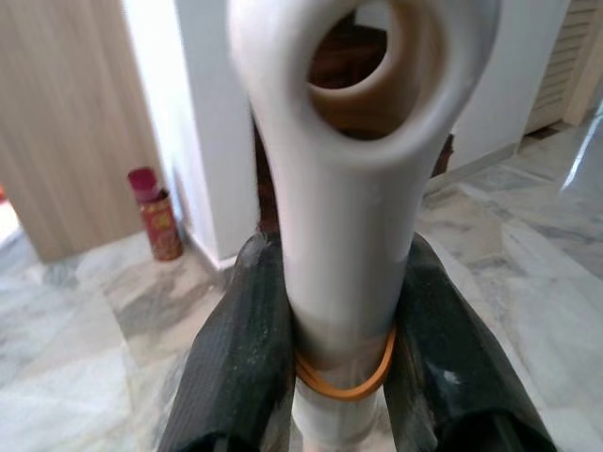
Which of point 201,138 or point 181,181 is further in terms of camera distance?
point 181,181

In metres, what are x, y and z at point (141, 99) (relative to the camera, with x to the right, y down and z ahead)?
(-0.483, -0.369, 1.133)

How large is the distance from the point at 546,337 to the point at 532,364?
106mm

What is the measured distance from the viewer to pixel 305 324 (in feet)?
0.218

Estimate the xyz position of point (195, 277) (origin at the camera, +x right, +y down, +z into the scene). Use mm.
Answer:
(-335, 165, 1177)

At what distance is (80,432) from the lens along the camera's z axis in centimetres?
81.4

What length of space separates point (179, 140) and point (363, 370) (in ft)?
3.213

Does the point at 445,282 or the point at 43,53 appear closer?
the point at 445,282

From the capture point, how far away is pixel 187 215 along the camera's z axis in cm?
118.8

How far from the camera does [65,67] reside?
3.249 feet

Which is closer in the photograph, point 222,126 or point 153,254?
point 222,126

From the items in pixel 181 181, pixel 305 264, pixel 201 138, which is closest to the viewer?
pixel 305 264

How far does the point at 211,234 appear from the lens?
3.411 ft

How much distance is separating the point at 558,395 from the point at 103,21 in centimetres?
141.7

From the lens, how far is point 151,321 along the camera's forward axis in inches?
40.73

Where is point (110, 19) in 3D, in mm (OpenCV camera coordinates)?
(-502, -529, 989)

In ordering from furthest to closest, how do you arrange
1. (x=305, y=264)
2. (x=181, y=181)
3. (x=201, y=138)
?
(x=181, y=181) > (x=201, y=138) > (x=305, y=264)

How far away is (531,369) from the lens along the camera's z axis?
0.901 m

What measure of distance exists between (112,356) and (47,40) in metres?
0.795

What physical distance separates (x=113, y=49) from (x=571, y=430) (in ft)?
4.661

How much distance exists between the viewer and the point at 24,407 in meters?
0.856

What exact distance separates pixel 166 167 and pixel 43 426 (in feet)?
2.400

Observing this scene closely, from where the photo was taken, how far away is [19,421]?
834 millimetres
